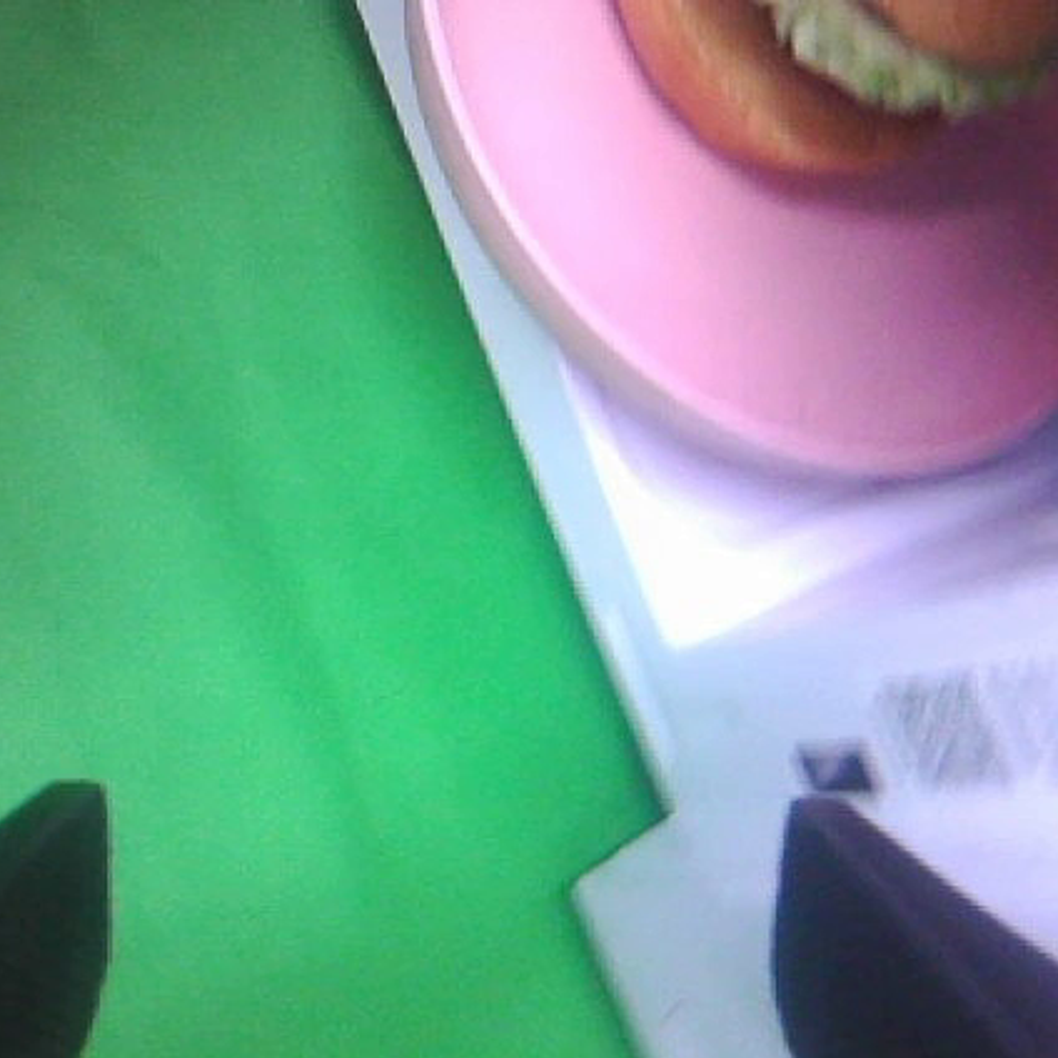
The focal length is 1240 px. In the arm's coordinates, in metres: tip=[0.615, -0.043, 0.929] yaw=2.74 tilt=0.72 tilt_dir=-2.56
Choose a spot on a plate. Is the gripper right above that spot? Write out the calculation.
Plate: pixel (812, 298)
Going straight down, the gripper lands at: (97, 847)
Gap right in the image ≈ 0.150 m
Gap up in the image ≈ 0.130 m
Image right, in the arm's axes = (cos(yaw), sin(yaw)) = (cos(2.74), sin(2.74)) = (-0.920, 0.391)
Image up, in the arm's axes = (-sin(yaw), cos(yaw)) = (-0.391, -0.920)
Move = gap right × image right + gap up × image up = 0.150 × (-0.920, 0.391) + 0.130 × (-0.391, -0.920) = (-0.189, -0.061) m
New position = tip + move = (0.615, -0.043) + (-0.189, -0.061) = (0.426, -0.104) m
Length of the move = √((-0.189)² + (-0.061)²) = 0.199 m
Lined up (within 0.02 m)? 0.199 ≥ 0.02, so no
